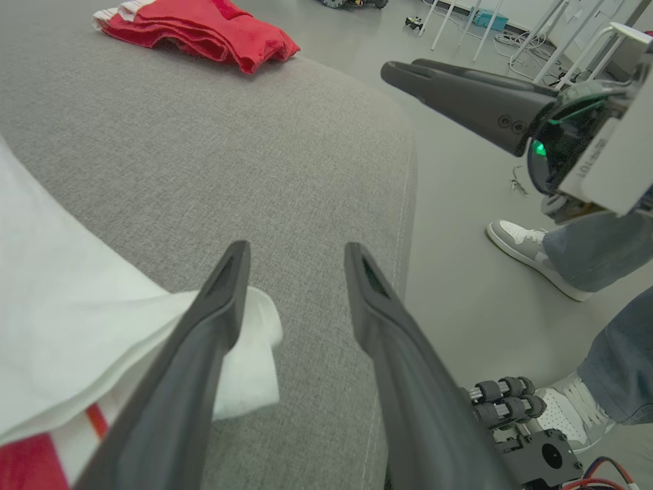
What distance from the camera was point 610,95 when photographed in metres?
0.12

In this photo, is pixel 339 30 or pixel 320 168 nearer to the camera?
pixel 320 168

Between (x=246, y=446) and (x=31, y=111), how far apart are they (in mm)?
249

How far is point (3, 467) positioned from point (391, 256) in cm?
22.5

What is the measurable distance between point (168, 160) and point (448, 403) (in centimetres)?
20.9

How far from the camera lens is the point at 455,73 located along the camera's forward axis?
0.503ft

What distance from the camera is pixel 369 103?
40.3cm

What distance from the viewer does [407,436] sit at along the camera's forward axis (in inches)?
2.52

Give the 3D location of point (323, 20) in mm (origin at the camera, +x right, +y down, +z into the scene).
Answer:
(-15, -1392, 1995)

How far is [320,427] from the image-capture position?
0.15 metres

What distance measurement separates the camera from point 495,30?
2622mm

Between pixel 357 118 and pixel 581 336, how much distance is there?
703 millimetres

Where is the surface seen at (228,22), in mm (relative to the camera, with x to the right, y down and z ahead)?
(-101, -231, 324)

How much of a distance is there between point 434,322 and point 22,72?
67.0 centimetres

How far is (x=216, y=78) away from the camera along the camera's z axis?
0.31 metres

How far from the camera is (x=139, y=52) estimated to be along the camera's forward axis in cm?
29.7

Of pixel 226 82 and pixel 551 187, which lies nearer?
pixel 551 187

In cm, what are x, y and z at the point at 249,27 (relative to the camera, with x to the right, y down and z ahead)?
(-8.3, -24.1, 34.8)

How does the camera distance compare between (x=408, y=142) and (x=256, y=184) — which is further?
(x=408, y=142)

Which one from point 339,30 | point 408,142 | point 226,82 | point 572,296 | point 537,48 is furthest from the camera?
point 537,48

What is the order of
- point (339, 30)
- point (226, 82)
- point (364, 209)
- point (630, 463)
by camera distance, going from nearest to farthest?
point (364, 209), point (226, 82), point (630, 463), point (339, 30)

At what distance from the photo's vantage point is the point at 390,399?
0.07m

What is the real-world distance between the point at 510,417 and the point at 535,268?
578 millimetres
